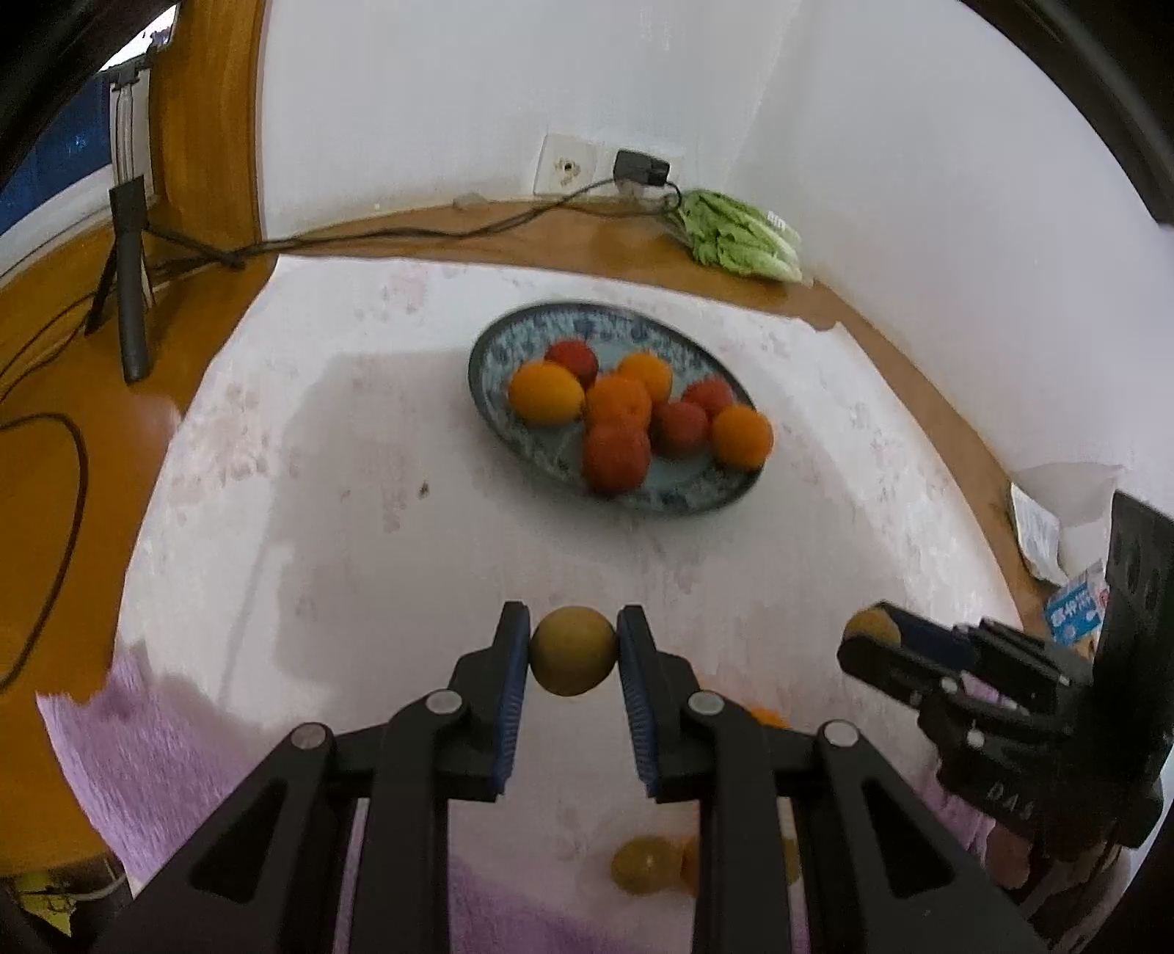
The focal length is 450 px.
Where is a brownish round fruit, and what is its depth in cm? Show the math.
Pixel: (617, 452)
Edge pixels: (616, 420), (616, 494)
Size in pixels = 494 - 420 = 74 px
Actual size ≈ 3.3 cm
Distance from the camera = focal length * actual size / size in pixels = 450 * 3.3 / 74 = 20.1 cm
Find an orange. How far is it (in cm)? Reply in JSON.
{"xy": [743, 435], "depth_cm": 21.7}
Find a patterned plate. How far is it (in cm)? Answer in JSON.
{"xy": [695, 485], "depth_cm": 22.9}
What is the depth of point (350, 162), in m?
0.310
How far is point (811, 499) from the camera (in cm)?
25.9
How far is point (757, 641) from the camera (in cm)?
19.1
